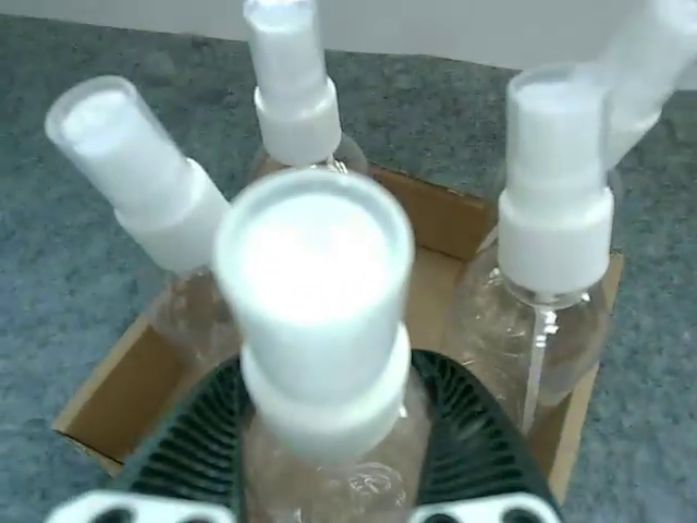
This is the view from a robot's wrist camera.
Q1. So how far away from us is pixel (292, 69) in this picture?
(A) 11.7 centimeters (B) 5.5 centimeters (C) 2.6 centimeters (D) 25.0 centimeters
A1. A

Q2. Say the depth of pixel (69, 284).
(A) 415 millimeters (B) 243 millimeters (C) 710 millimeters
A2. B

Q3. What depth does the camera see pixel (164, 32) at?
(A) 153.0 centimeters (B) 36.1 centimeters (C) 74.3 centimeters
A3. B

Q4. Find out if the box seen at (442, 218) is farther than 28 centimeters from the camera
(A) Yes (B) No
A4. B

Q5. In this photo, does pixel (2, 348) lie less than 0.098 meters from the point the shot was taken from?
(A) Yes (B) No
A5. B

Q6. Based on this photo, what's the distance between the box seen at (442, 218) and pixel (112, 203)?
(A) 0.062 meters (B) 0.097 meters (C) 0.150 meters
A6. C

